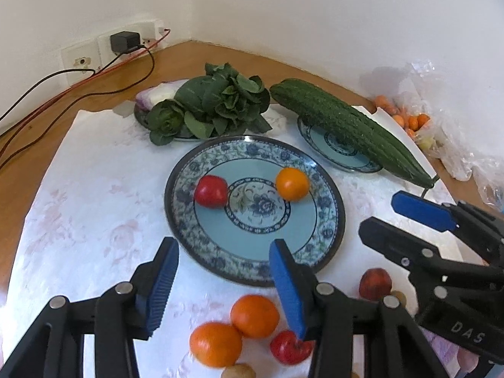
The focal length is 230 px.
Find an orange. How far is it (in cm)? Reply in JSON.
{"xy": [293, 184], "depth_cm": 21.3}
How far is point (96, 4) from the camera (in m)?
0.33
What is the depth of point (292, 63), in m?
0.54
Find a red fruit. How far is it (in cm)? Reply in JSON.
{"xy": [210, 191], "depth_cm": 20.2}
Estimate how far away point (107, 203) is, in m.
0.22
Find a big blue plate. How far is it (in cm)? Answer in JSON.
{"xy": [327, 229], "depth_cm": 20.6}
